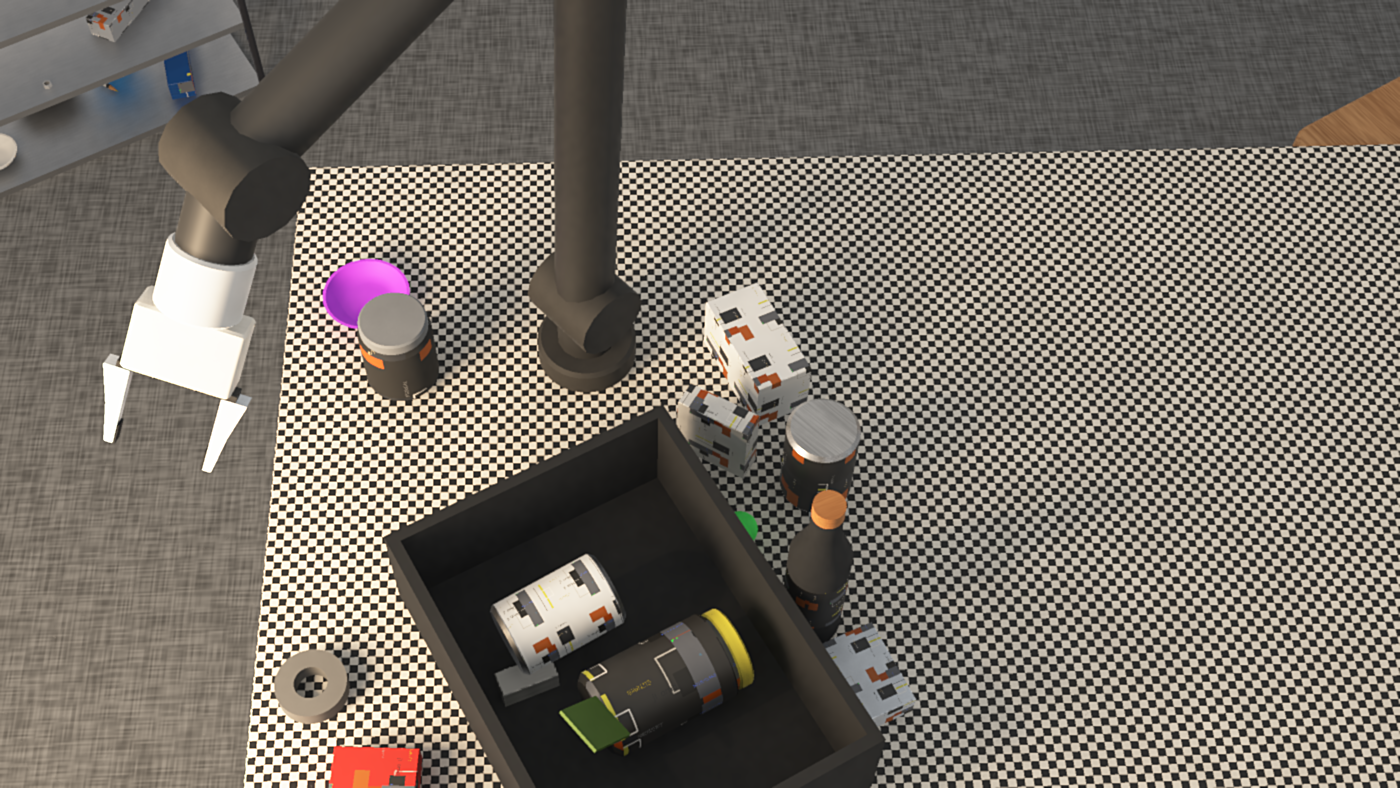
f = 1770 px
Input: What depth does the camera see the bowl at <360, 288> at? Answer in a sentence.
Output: It's 1.95 metres away.
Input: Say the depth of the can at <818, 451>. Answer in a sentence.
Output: I'd estimate 1.73 metres.
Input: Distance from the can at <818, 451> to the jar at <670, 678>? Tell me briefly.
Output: approx 0.27 metres
